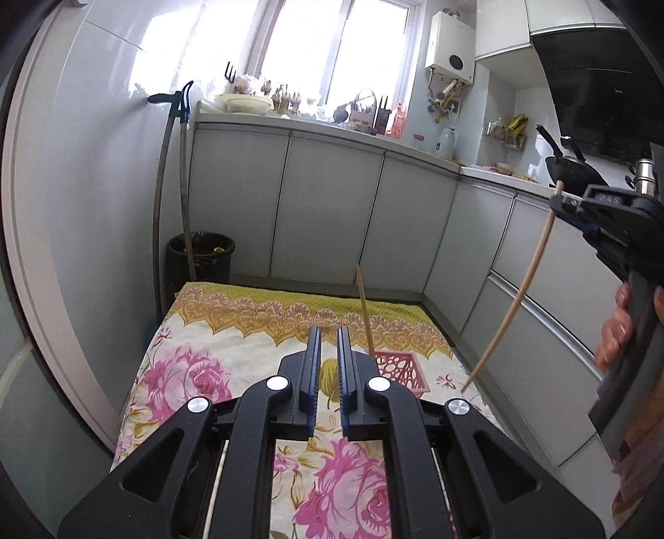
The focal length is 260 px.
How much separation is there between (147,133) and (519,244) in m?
1.226

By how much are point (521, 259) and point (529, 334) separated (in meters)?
0.258

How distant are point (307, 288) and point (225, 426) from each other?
1.152 metres

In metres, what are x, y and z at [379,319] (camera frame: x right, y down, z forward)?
(0.108, 0.111, 0.581)

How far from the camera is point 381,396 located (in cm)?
7.1

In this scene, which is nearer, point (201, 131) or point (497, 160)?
point (201, 131)

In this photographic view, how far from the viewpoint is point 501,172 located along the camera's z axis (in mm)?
1239

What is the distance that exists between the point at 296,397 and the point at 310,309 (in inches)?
18.88

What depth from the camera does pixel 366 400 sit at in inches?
2.91

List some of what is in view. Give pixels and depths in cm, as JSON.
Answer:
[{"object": "flowered cloth", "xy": [216, 353], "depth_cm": 37.9}, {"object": "pink lattice basket", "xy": [400, 368], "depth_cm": 33.7}, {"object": "grey cabinets", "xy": [332, 216], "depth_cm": 107.3}, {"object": "black bin", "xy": [201, 261], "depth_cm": 73.6}]

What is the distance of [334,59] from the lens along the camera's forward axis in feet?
4.245

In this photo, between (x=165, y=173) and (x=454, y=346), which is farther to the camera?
(x=454, y=346)

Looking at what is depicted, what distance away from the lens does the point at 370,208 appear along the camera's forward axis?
108.6 cm

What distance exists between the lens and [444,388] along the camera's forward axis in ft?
1.355

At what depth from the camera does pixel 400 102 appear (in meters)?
1.427

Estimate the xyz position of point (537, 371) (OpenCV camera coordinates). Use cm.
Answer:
(65.3, 31.9, 57.3)

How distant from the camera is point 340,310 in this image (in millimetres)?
577
